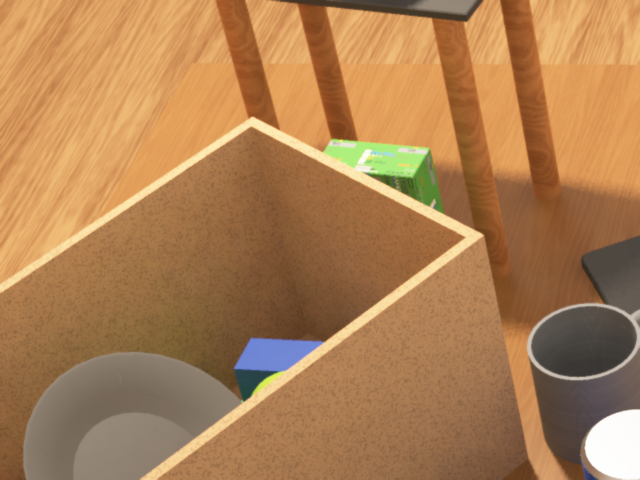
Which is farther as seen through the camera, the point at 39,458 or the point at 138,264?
the point at 138,264

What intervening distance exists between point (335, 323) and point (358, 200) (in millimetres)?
179

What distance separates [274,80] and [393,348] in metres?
0.688

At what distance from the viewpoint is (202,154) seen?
1553 mm

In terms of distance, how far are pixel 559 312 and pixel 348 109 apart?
39.5cm

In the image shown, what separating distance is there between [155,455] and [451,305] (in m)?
0.245

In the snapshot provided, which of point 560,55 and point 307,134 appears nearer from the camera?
point 307,134

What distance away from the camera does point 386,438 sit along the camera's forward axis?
141.5 cm

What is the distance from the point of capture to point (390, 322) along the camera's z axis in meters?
1.372

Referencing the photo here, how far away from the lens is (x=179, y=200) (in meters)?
1.549

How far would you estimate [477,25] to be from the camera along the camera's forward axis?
3144 mm

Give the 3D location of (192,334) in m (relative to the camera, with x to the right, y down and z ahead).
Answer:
(-0.102, 0.076, 1.611)

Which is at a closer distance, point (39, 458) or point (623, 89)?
point (39, 458)

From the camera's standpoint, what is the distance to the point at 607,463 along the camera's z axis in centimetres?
136.1

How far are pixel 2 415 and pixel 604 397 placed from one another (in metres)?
0.448

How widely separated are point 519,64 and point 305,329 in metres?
0.287

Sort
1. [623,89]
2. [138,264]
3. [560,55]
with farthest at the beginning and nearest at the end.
[560,55]
[623,89]
[138,264]

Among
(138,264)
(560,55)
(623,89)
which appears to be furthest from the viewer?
(560,55)

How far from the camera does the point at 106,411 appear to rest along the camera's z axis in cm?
146.5

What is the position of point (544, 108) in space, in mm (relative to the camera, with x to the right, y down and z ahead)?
(192, -113, 1725)

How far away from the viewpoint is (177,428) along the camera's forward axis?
4.862ft

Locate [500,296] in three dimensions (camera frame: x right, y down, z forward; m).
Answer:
(0.152, 0.047, 1.691)

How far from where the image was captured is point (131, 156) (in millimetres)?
3058
